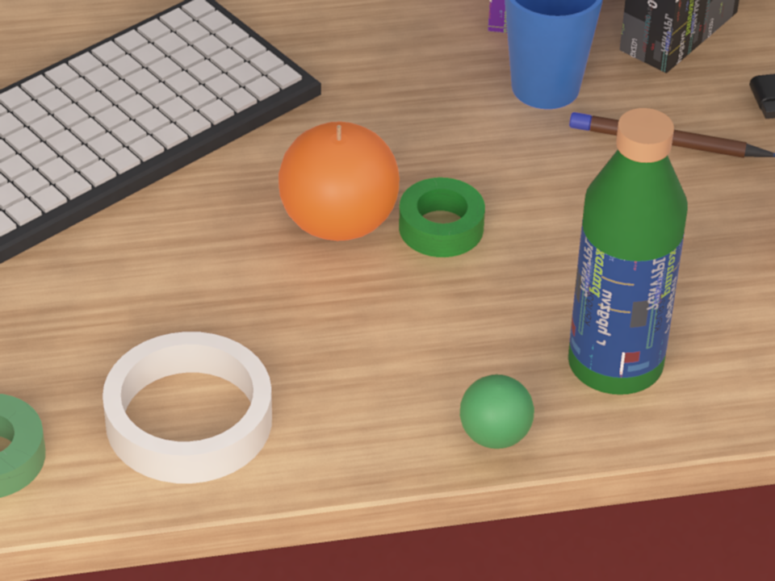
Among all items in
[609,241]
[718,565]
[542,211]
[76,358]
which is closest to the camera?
[609,241]

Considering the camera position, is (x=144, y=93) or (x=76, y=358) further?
(x=144, y=93)

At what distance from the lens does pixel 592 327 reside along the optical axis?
4.289 feet

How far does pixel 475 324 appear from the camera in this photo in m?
1.376

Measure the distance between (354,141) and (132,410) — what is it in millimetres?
217

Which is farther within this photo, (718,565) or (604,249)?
(718,565)

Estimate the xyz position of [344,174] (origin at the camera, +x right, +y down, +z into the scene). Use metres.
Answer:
(-0.026, -0.070, 1.378)

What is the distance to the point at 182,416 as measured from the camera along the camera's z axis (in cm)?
131.9

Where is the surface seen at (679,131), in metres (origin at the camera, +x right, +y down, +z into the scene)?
(0.192, -0.105, 1.491)

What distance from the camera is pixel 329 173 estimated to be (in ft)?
4.520

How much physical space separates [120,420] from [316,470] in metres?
0.115

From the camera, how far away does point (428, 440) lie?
4.296 ft

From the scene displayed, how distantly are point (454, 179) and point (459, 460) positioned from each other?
220 mm

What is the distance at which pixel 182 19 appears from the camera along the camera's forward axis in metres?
1.555

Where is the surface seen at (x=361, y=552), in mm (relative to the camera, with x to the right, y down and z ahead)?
(-25, 252, 2182)

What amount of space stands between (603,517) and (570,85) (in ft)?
2.623

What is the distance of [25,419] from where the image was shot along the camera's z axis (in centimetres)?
129.0

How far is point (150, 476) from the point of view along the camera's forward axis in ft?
4.215

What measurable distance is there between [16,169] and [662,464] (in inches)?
17.90

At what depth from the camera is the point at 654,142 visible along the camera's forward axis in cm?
121.9

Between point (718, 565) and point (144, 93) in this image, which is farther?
point (718, 565)

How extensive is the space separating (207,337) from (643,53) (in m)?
0.405

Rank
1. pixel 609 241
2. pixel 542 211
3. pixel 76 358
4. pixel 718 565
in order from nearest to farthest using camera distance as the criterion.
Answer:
1. pixel 609 241
2. pixel 76 358
3. pixel 542 211
4. pixel 718 565
